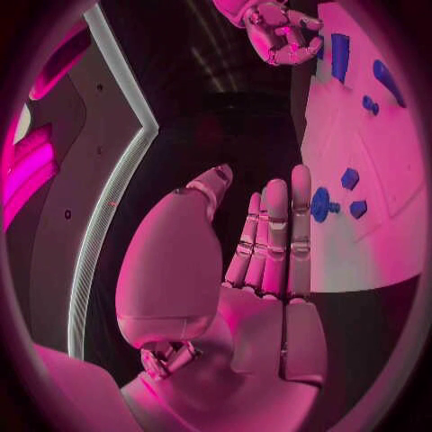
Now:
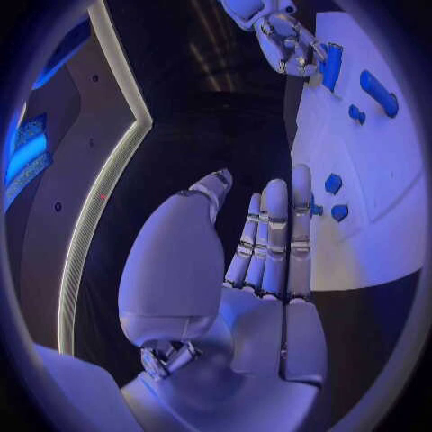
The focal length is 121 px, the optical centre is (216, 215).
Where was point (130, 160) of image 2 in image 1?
[137, 166]
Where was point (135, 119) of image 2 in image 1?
[141, 126]
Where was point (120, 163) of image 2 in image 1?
[128, 170]
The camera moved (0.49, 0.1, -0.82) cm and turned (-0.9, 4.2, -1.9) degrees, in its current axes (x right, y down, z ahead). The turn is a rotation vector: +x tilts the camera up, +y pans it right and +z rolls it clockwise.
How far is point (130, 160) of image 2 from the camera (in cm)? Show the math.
Match in image 1: (137, 166)
Lens distortion: too large to triangulate
Depth by eye ≈ 119.0 cm
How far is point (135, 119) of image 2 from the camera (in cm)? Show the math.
Match in image 1: (141, 126)
Lens distortion: too large to triangulate
Depth by eye ≈ 121.7 cm
